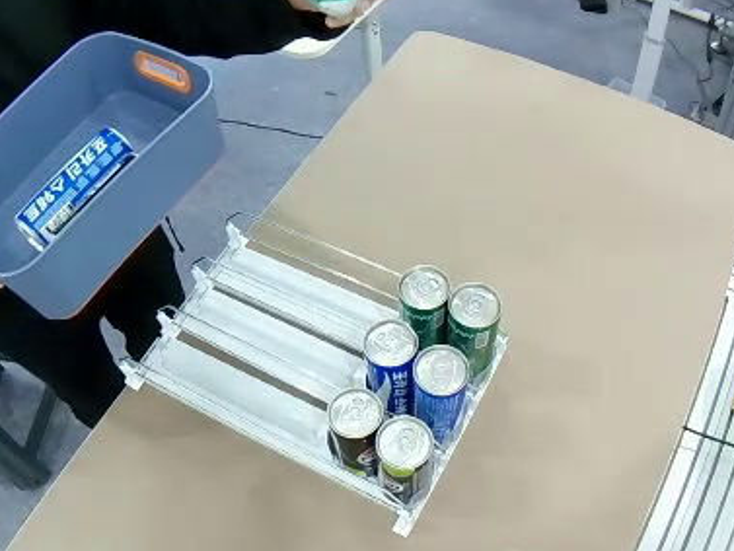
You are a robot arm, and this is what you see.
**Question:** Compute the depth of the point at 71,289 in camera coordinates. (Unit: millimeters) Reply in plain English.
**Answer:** In this image, the depth of the point at 71,289 is roughly 621 mm.

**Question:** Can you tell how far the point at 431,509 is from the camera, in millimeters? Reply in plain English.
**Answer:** Seen from the camera, the point at 431,509 lies at a depth of 695 mm.

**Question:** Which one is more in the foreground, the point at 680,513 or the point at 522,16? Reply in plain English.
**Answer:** Depth-wise, of the point at 680,513 and the point at 522,16, the nearer is the point at 680,513.

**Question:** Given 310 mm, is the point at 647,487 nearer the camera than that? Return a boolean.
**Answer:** False

